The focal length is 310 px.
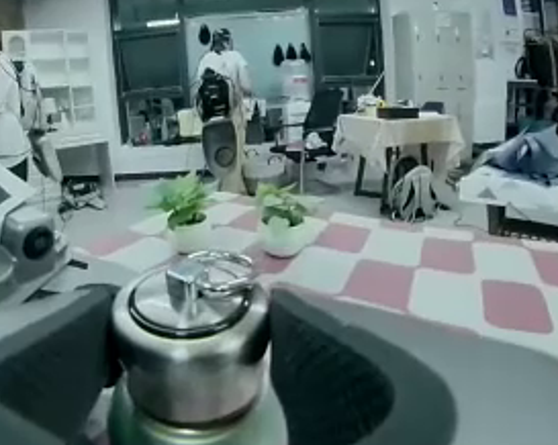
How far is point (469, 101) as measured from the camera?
3.357 metres

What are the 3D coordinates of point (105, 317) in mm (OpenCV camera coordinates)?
(-53, 33, 89)

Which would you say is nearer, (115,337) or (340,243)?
(115,337)

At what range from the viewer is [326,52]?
3516mm

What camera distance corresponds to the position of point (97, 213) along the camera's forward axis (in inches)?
96.38

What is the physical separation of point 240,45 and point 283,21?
624mm

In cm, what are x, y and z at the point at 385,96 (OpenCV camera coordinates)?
(138.5, -148.4, 370.2)

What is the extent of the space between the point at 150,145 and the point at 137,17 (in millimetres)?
1658

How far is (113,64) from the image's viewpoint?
2.948 meters

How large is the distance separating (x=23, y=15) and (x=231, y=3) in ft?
8.686

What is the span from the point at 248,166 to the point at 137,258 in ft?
7.341

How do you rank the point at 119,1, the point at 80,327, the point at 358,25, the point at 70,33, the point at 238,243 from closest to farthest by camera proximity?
the point at 80,327
the point at 238,243
the point at 70,33
the point at 119,1
the point at 358,25

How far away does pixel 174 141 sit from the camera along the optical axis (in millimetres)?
3516

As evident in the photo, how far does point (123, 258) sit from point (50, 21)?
3967 mm

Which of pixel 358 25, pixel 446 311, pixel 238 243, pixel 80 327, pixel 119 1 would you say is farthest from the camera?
pixel 358 25

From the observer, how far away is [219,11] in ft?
10.124

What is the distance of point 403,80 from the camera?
3369mm

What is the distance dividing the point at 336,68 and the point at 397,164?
188.4cm

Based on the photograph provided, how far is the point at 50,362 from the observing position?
0.209 feet

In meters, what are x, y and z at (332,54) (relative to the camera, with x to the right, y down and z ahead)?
(0.755, -2.031, 3.542)

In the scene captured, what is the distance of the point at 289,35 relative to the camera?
3.374 m

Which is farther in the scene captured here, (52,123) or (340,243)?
(52,123)

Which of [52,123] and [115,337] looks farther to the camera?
[52,123]
